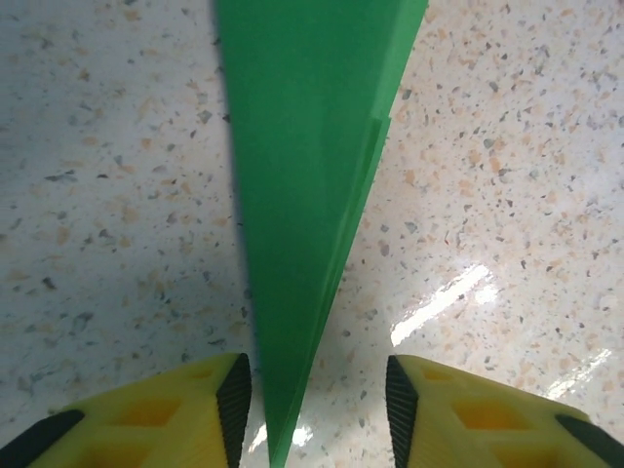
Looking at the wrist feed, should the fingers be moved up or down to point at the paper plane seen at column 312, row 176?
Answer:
up
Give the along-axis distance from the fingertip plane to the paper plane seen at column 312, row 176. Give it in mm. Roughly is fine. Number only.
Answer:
26
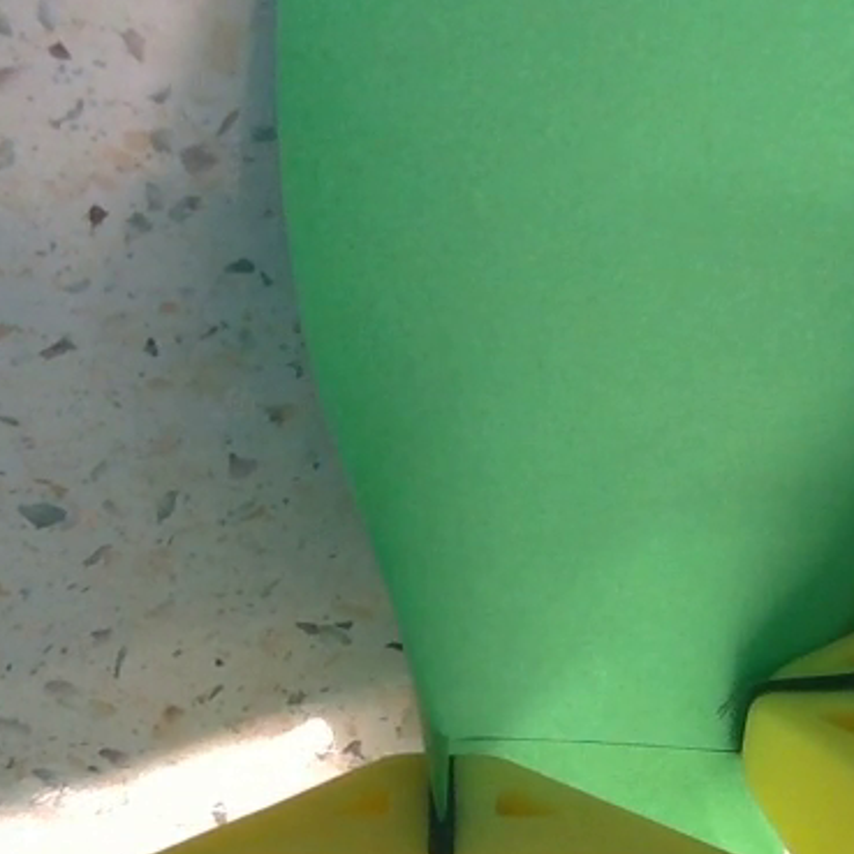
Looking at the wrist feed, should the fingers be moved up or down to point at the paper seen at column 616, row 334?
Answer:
up
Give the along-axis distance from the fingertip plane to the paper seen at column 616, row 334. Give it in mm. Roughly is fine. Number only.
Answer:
39
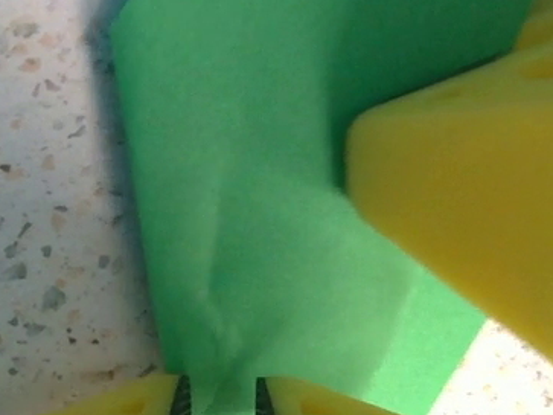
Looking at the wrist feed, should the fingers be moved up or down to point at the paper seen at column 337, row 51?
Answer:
up
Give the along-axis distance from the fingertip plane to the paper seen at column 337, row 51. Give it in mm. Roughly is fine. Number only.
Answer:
25
